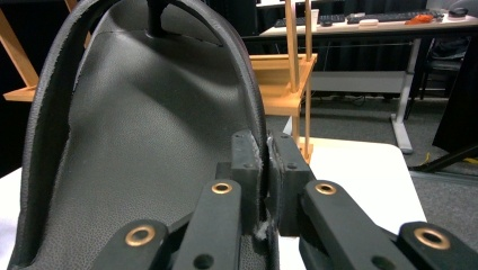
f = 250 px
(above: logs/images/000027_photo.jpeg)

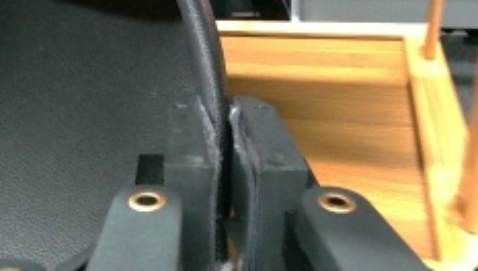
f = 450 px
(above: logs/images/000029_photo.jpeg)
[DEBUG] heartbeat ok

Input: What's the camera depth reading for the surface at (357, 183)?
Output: 0.20 metres
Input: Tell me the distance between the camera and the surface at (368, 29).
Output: 0.32 metres
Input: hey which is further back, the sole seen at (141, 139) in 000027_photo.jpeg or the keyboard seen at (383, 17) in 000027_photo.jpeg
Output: the keyboard
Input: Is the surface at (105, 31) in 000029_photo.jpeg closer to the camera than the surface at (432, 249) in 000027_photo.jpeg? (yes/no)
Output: no
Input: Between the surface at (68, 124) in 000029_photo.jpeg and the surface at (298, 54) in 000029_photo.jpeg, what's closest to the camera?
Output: the surface at (68, 124) in 000029_photo.jpeg
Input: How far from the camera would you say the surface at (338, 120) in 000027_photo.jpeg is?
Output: 1.89 metres
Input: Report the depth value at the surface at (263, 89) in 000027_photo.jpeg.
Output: 0.29 metres
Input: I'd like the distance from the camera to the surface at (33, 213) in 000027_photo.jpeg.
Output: 0.14 metres
